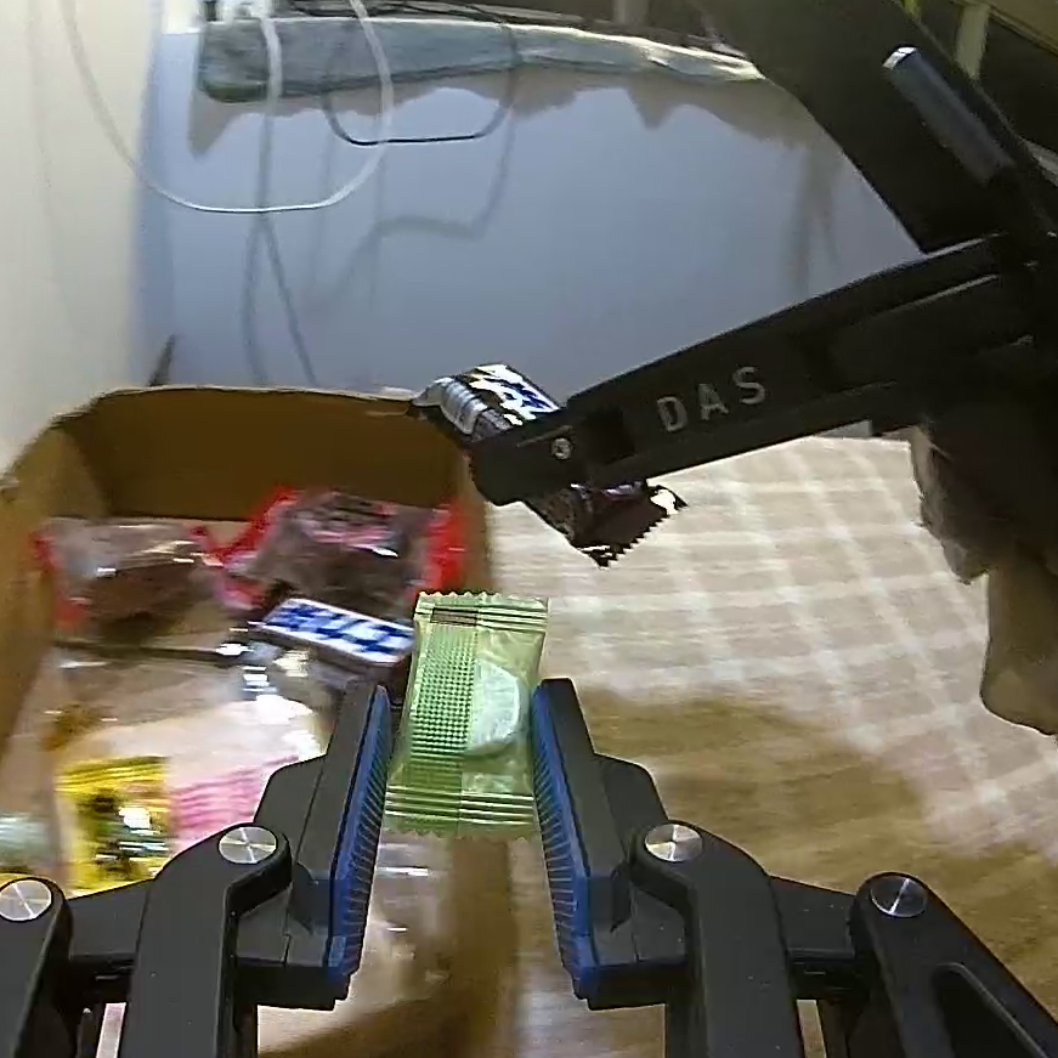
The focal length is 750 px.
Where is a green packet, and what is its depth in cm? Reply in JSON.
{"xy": [471, 711], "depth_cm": 11.5}
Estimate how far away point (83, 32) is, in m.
0.395
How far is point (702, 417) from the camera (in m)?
0.114
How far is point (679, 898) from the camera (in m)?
0.070
